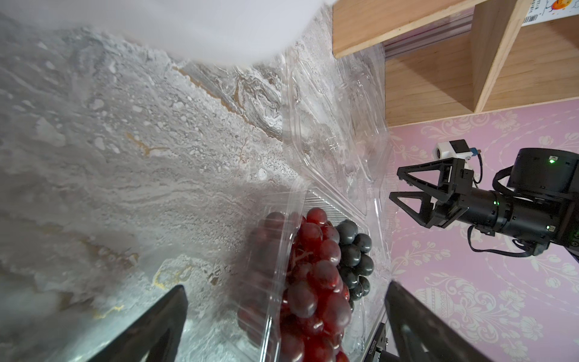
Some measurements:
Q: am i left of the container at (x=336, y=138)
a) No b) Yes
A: b) Yes
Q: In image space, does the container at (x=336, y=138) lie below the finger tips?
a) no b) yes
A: a) no
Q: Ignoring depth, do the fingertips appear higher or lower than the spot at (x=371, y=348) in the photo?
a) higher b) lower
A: a) higher
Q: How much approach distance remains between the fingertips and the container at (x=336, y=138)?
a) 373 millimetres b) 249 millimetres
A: b) 249 millimetres
